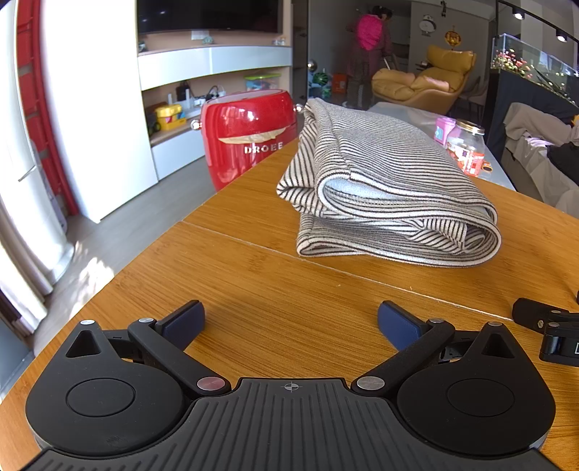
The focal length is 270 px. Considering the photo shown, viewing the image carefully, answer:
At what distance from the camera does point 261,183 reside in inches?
11.32

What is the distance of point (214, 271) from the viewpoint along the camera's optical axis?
18.4 cm

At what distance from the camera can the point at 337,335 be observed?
145mm

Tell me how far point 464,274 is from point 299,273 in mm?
128

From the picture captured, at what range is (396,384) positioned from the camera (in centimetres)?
6.0

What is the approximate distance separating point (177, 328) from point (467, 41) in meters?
6.294

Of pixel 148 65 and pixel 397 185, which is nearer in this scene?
pixel 397 185

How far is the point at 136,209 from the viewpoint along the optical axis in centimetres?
123.7

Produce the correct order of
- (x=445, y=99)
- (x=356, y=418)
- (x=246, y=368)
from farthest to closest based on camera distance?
(x=445, y=99) → (x=246, y=368) → (x=356, y=418)

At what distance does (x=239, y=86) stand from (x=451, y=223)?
8.101ft

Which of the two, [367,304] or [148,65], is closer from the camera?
[367,304]

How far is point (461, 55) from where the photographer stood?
1.622 m

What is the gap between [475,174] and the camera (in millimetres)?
584

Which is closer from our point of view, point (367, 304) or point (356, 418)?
point (356, 418)

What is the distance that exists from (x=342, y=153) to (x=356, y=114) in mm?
94

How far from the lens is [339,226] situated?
0.670ft

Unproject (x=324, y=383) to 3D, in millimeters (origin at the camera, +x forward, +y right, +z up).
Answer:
(60, 8, -35)

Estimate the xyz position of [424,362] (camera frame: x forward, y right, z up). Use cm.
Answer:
(6.9, 4.1, -3.7)

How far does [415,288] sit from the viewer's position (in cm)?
17.0

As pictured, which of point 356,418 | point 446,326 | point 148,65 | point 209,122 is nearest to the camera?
point 356,418

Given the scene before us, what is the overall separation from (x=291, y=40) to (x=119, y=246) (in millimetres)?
2387

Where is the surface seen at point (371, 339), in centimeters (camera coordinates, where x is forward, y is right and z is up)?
(14.1, 4.6, -5.5)

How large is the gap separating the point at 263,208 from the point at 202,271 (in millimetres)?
89
